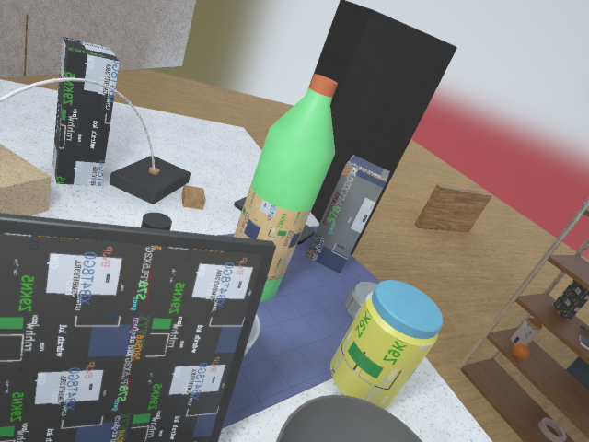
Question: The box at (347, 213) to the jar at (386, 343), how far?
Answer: distance from the box at (347, 213) to the jar at (386, 343) is roughly 27.9 centimetres

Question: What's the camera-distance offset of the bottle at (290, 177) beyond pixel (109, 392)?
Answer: The distance from the camera to the bottle at (290, 177) exceeds that to pixel (109, 392) by 18.6 centimetres.

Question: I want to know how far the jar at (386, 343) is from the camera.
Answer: From where the picture was taken, the jar at (386, 343) is about 44.0 centimetres away.

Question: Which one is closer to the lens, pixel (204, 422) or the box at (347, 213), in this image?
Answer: Of pixel (204, 422) and the box at (347, 213), the one in front from the camera's view is pixel (204, 422).

